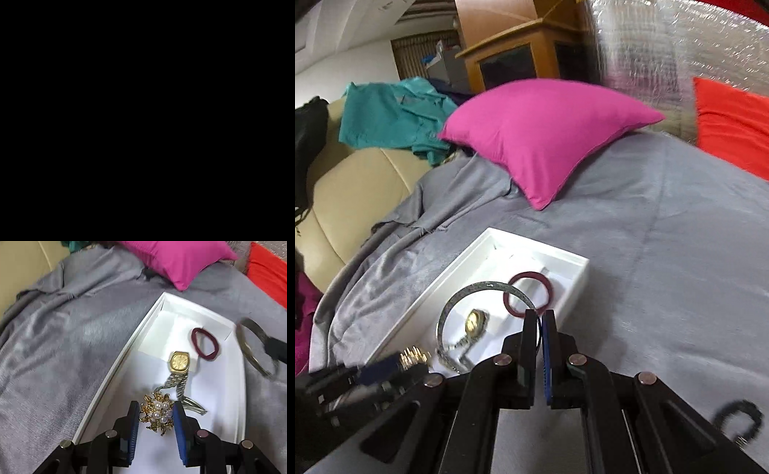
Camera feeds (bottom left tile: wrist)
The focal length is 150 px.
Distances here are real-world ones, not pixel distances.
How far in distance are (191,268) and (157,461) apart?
354 mm

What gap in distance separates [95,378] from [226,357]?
0.623 ft

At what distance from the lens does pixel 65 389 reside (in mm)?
165

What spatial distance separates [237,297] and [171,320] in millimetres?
309

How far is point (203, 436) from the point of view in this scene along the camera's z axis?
0.231ft

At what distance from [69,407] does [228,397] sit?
0.621 feet

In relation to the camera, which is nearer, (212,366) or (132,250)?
(212,366)

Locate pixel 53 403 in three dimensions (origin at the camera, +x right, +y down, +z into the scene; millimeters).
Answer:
(-110, 54, 153)

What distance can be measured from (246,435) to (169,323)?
199 millimetres

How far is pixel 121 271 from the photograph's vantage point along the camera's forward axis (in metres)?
0.38

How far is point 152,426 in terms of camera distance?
0.12 m

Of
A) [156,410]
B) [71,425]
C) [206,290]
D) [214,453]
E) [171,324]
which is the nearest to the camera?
[214,453]

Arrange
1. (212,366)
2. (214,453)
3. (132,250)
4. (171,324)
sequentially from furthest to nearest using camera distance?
(132,250)
(171,324)
(212,366)
(214,453)

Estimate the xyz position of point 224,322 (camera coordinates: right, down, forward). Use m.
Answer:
(0.131, -0.059, 0.215)

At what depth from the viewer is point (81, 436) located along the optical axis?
9.6 centimetres

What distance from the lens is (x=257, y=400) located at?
17.5 cm

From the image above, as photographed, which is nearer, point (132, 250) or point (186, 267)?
point (186, 267)

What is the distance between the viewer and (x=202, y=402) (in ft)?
0.53

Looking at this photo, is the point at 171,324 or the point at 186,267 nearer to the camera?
the point at 171,324

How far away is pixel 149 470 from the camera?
0.11m

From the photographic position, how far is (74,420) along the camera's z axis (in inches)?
5.63

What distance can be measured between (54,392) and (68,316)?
164 millimetres

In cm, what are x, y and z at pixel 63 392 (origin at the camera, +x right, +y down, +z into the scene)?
(-9.8, 4.2, 16.3)
